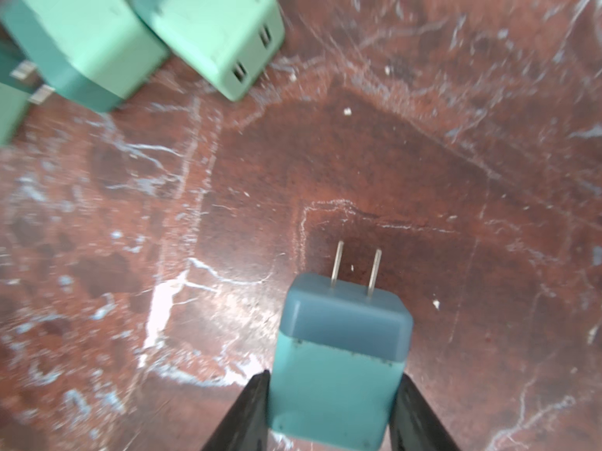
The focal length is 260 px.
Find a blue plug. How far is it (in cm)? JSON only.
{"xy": [347, 324], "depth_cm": 7.9}
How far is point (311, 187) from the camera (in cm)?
13.0
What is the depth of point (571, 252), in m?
0.125
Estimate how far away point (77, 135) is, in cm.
13.5
